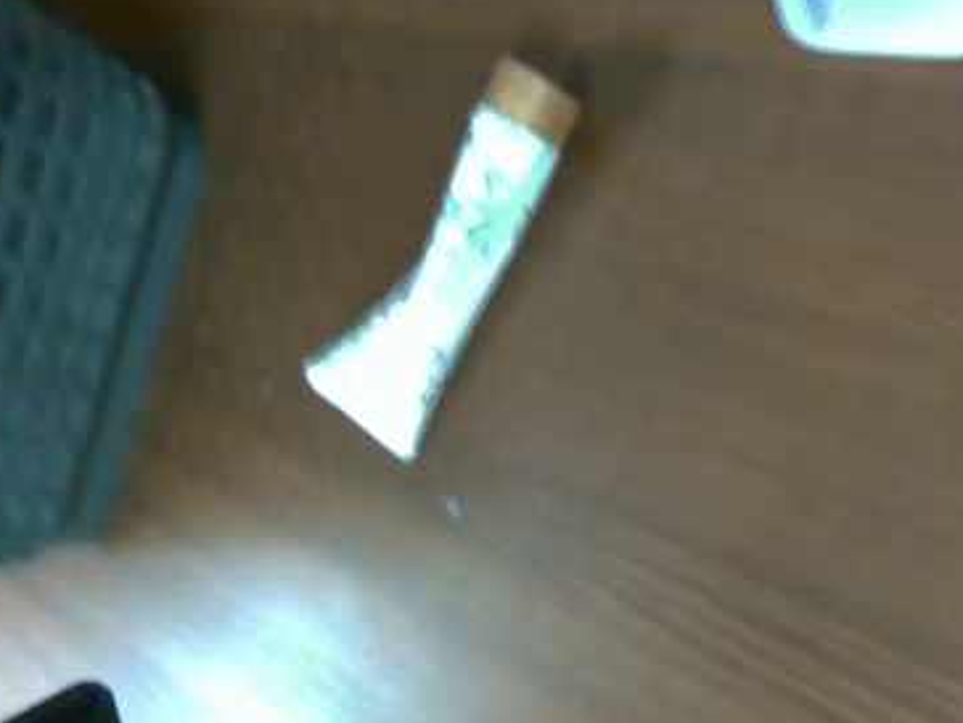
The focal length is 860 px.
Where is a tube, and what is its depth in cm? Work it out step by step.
Location: (379, 372)
Edge pixels: (354, 419), (563, 93)
Size in pixels = sqrt((563 - 354)^2 + (419 - 93)^2) = 387 px
Physical size ≈ 20.6 cm
Distance = focal length * physical size / size in pixels = 860 * 20.6 / 387 = 45.8 cm
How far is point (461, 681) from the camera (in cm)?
45.1
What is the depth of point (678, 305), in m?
0.413
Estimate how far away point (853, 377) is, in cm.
36.8
